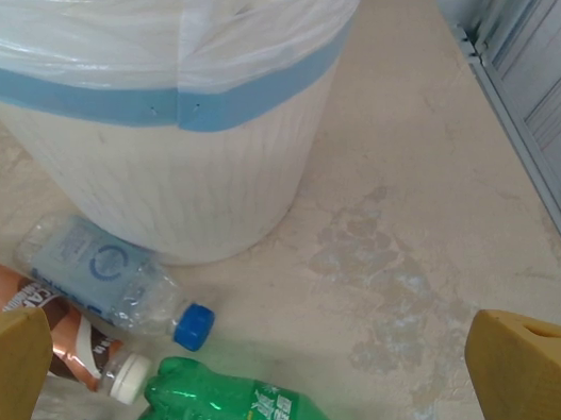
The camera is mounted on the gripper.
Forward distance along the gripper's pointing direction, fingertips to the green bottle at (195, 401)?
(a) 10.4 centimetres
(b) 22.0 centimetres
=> a
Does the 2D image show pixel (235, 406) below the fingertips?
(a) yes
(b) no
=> a
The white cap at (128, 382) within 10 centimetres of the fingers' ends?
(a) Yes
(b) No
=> b
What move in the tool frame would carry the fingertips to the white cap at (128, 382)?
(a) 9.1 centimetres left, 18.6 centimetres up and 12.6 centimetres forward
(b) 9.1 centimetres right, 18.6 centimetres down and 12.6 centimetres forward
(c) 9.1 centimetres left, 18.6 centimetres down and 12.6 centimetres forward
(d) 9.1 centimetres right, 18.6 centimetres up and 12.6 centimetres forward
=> c
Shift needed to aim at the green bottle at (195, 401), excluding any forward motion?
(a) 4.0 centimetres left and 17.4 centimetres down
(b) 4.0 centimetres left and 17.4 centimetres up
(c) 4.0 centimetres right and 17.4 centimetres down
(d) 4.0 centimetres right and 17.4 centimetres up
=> a
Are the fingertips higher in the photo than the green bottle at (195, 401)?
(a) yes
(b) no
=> a
